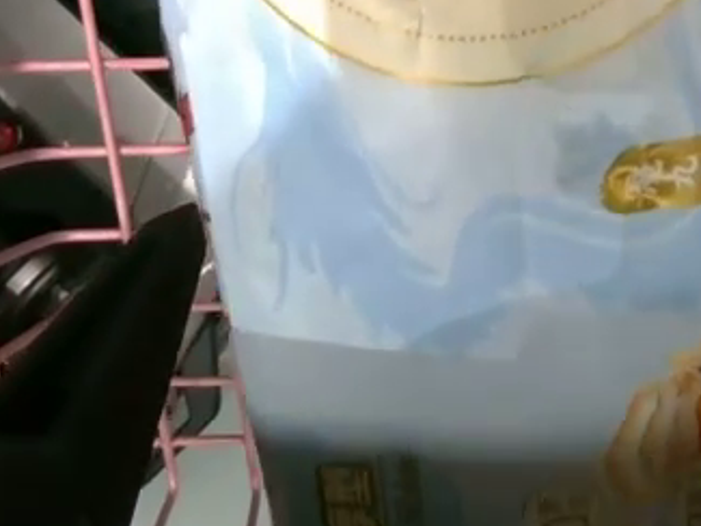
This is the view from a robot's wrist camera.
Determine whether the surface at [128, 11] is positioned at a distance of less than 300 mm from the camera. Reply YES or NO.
NO
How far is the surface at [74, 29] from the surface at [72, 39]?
Estimated: 8 mm.
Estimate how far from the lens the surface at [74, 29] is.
Around 562 mm.
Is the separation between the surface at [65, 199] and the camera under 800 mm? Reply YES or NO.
YES
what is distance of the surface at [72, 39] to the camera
Its depth is about 565 mm.
